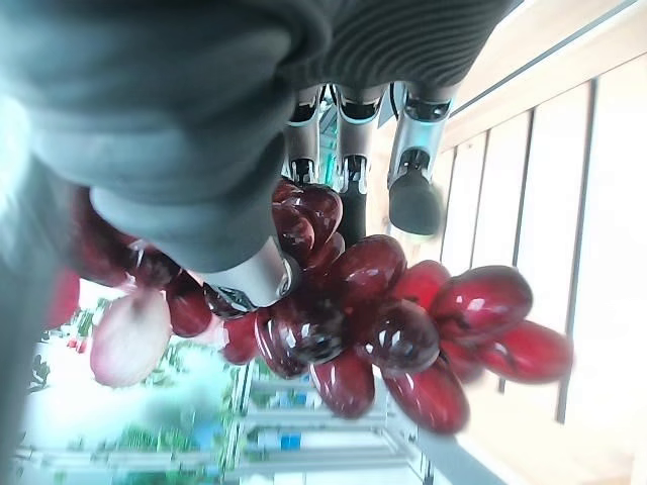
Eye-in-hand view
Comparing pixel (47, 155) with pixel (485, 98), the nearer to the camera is pixel (47, 155).
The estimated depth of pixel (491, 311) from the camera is 10.3 centimetres.
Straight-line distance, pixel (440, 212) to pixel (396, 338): 5.6 centimetres.
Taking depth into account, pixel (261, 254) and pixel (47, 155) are 4.8 centimetres apart.
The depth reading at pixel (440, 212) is 12.5 centimetres.
